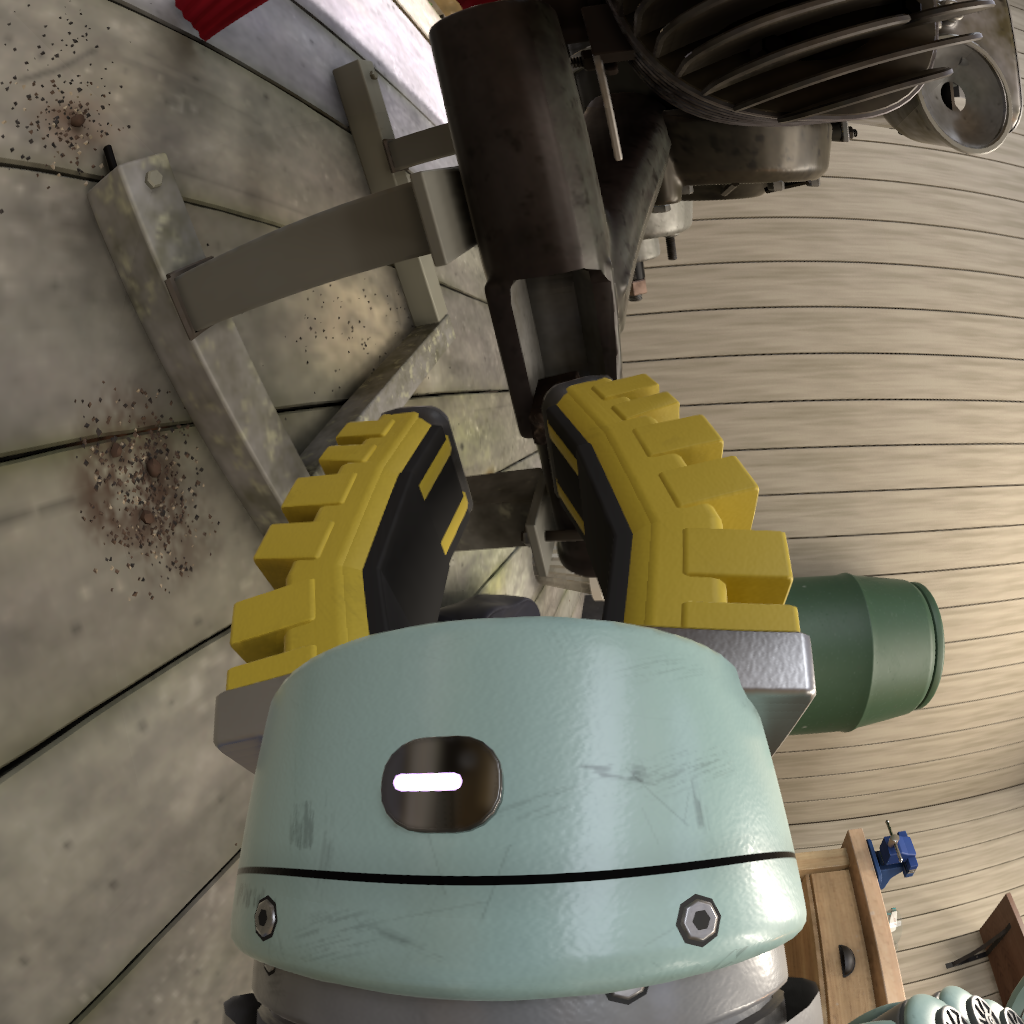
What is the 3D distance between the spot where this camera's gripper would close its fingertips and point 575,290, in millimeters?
121

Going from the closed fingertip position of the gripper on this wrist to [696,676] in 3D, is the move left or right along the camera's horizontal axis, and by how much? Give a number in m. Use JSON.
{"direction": "right", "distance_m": 0.020}

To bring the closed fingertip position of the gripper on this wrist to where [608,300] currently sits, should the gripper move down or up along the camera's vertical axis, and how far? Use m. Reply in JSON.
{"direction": "up", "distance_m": 0.073}

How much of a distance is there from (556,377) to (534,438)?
1.18 inches

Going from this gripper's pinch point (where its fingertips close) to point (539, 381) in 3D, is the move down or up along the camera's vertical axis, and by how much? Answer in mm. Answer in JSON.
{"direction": "up", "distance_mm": 46}

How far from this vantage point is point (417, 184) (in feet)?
0.468

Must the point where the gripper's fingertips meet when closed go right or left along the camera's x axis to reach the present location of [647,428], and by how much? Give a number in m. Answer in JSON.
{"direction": "right", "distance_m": 0.026}

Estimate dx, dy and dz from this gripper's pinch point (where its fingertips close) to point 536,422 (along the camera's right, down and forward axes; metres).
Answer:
(0.011, -0.026, 0.080)

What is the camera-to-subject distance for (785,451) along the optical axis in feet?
4.883

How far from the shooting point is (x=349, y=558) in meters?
0.083

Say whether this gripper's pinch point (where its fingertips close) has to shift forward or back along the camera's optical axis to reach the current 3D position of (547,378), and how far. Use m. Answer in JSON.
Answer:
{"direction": "forward", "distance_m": 0.094}

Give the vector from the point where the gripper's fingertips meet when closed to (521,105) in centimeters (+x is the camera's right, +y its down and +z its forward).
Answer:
(0.5, -12.4, 1.5)

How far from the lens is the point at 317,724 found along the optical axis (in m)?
0.043

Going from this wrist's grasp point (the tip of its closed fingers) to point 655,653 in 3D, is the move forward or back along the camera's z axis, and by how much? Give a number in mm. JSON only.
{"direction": "back", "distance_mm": 71}

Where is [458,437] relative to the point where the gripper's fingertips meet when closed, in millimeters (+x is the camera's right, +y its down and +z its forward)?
(-65, -85, 525)

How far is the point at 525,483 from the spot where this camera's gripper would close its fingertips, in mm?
150

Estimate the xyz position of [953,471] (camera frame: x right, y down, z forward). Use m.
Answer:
(1.504, -0.138, 1.316)

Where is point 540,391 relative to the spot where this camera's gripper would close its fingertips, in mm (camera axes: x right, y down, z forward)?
(13, -40, 89)
